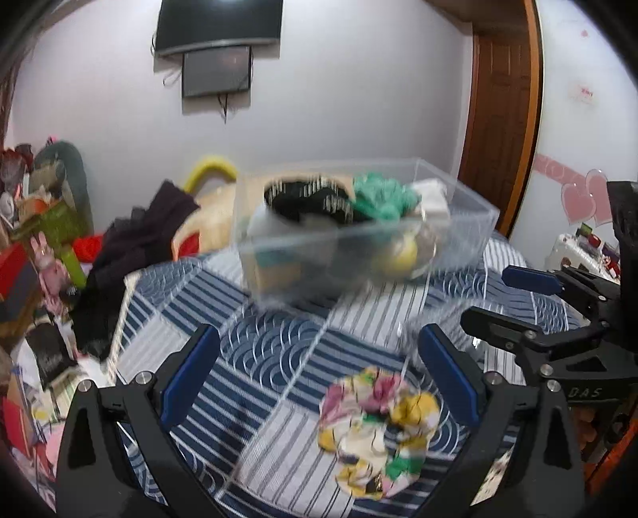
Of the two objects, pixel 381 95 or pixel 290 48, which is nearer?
pixel 290 48

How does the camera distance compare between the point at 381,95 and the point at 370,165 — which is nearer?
the point at 370,165

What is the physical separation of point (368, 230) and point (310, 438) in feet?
0.497

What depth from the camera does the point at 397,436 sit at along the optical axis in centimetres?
12.4

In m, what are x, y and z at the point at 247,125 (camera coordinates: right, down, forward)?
(-0.432, -0.790, 1.268)

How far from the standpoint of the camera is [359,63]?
1248 mm

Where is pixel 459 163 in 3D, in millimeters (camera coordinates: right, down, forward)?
(1343, -905, 1951)

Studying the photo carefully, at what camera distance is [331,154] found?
157.4 centimetres

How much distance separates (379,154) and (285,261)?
1779 millimetres

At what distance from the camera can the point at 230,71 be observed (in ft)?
3.245

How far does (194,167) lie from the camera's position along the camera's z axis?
1277 mm

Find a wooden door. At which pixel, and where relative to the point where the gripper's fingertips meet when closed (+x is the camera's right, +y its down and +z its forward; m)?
(499, 120), offset (1.486, -1.176, 1.246)

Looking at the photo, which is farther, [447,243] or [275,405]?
[447,243]

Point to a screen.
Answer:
[217,44]

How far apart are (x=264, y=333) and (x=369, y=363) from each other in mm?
88

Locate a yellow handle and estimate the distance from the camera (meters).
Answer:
(212, 163), 1.297 meters

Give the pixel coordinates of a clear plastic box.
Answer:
(359, 234)

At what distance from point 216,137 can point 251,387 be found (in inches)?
57.48

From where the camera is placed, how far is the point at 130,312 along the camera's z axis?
0.641 feet

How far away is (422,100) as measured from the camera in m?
1.541

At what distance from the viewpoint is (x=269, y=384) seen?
0.160 metres

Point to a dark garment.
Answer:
[131, 246]

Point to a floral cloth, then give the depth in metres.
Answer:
(379, 426), 0.123 metres
